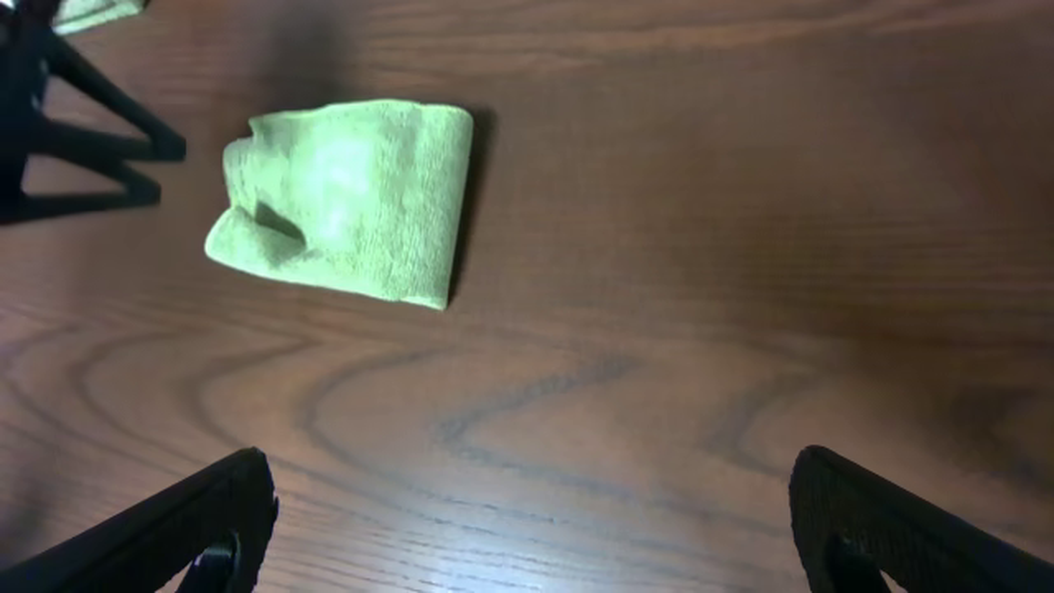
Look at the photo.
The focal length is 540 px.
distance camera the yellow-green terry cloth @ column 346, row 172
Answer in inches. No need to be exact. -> About 12 in from the camera.
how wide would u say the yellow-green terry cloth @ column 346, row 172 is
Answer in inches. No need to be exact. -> Somewhere near 4 in.
